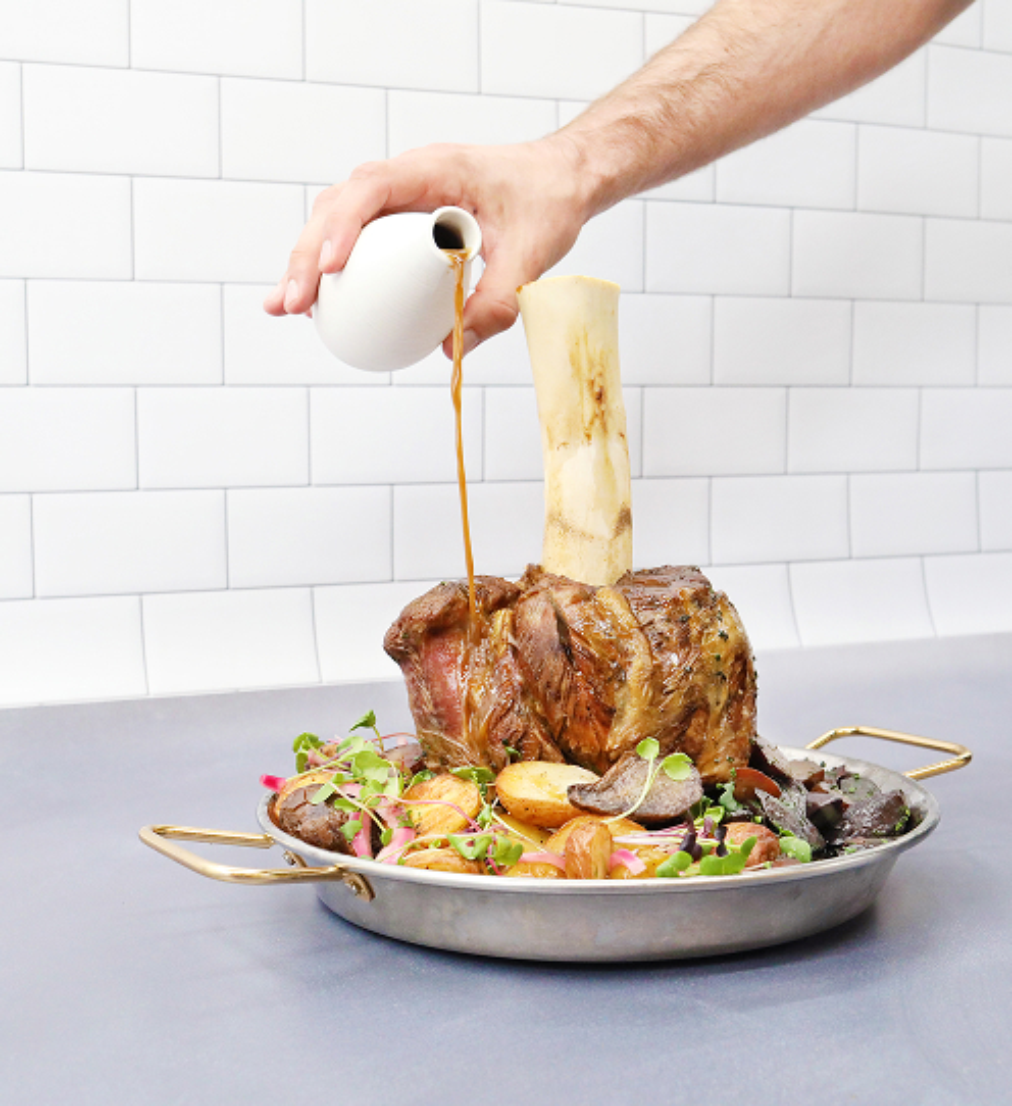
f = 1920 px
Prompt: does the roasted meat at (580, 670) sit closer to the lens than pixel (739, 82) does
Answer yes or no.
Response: yes

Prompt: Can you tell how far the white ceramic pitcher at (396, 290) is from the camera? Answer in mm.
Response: approximately 971 mm

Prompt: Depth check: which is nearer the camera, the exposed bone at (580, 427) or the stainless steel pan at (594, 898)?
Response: the stainless steel pan

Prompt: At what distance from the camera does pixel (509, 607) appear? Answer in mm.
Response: approximately 1002 mm

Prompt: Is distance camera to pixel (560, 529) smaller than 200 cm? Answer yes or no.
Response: yes

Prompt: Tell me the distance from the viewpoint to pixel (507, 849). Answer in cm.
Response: approximately 86.1 cm

